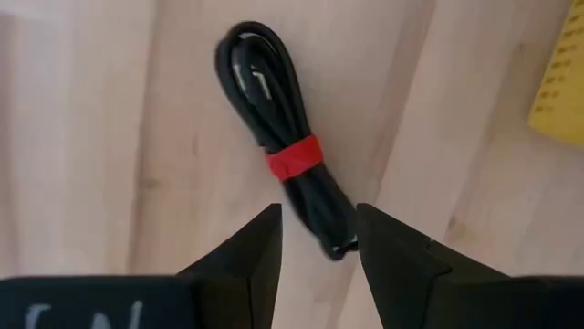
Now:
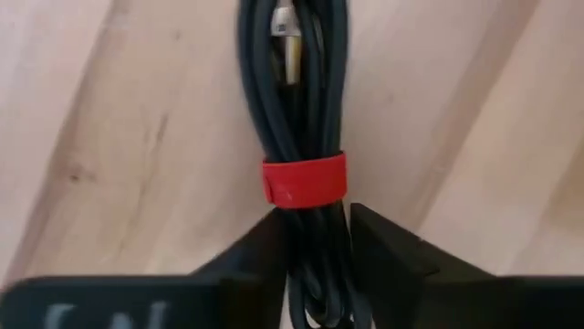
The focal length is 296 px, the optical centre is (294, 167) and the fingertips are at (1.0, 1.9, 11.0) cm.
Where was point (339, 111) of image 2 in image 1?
[303, 107]
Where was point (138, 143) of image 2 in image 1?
[182, 156]
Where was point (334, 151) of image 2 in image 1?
[306, 133]
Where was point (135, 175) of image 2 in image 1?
[185, 177]
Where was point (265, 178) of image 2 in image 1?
[270, 165]
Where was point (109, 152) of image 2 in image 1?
[166, 166]
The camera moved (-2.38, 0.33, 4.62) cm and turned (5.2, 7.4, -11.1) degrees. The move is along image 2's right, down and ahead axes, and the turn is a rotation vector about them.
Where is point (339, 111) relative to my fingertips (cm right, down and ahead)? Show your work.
In image 1: (303, 107)
Lens distortion: small
Without the rotation = (303, 107) rotated by (-5.2, -7.4, 11.1) degrees = (274, 133)
Disparity in x = 274 - 339 = -65 px
Pixels from centre = 274 - 294 = -20 px
Depth = (focal length · move right - pixels from centre · move ahead) / disparity = (296 · (-2.38) - (-20) · 4.62) / (-65) = (-704.48 - (-92.4)) / (-65) = -612.08 / (-65) = 9.4 cm
Right of the camera = (x - centre x) · depth / focal length = (339 - 294) · 9.4 / 296 = 1.4 cm
Down from the camera = (y - centre y) · depth / focal length = (111 - 167) · 9.4 / 296 = -1.8 cm
From the fingertips = (right, down, depth) - fingertips = (1.4, -1.8, 9.4) - (1.0, 1.9, 11.0) = (0.4, -3.7, -1.6) cm
Between the fingers? no
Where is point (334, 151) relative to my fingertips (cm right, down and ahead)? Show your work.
In image 1: (306, 133)
Lens distortion: small
Without the rotation = (306, 133) rotated by (-5.2, -7.4, 11.1) degrees = (272, 159)
Disparity in x = 272 - 334 = -62 px
Pixels from centre = 272 - 294 = -22 px
Depth = (focal length · move right - pixels from centre · move ahead) / disparity = (296 · (-2.38) - (-22) · 4.62) / (-62) = (-704.48 - (-101.64)) / (-62) = -602.84 / (-62) = 9.7 cm
Right of the camera = (x - centre x) · depth / focal length = (334 - 294) · 9.7 / 296 = 1.3 cm
Down from the camera = (y - centre y) · depth / focal length = (151 - 167) · 9.7 / 296 = -0.5 cm
From the fingertips = (right, down, depth) - fingertips = (1.3, -0.5, 9.7) - (1.0, 1.9, 11.0) = (0.3, -2.4, -1.3) cm
Between the fingers? no
